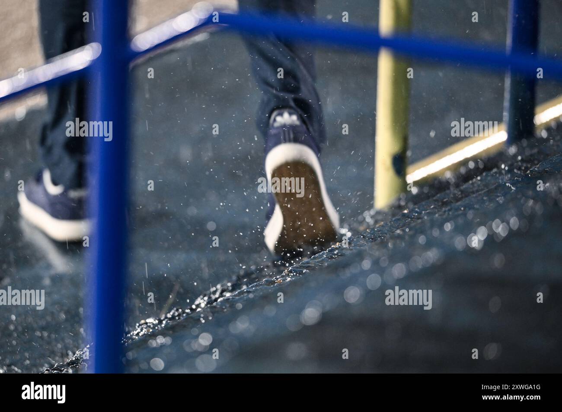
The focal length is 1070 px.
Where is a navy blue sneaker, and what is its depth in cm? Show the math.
Location: (296, 187)
Opposite edges: (285, 109), (304, 245)
Apparent size = √((304 - 285)² + (245 - 109)²) = 137 px
Actual size ≈ 25.0 cm
Depth = focal length × actual size / apparent size = 1070 × 25.0 / 137 = 195.3 cm
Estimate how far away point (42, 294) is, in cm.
214.6
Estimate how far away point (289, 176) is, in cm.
191.7
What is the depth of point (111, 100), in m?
1.414
